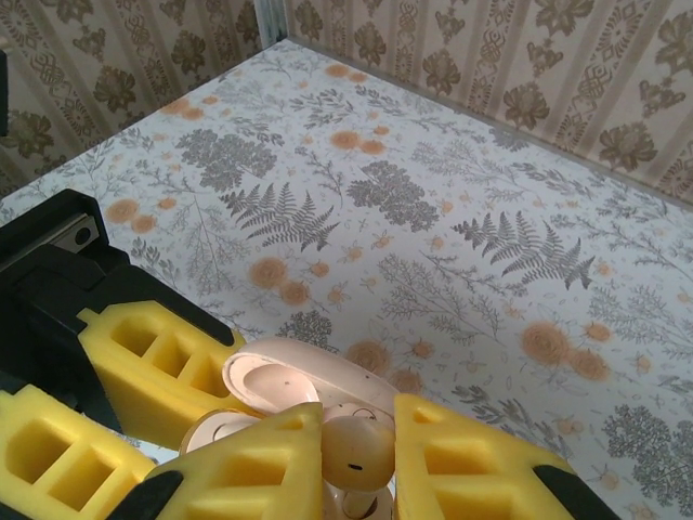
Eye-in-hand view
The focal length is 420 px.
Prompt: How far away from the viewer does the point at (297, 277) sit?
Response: 0.459 metres

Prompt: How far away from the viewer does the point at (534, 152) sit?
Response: 0.572 metres

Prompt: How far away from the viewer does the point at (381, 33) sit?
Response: 0.683 metres

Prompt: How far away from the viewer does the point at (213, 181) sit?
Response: 0.552 metres

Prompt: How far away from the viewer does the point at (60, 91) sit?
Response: 0.598 metres

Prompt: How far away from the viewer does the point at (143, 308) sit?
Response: 0.115 metres

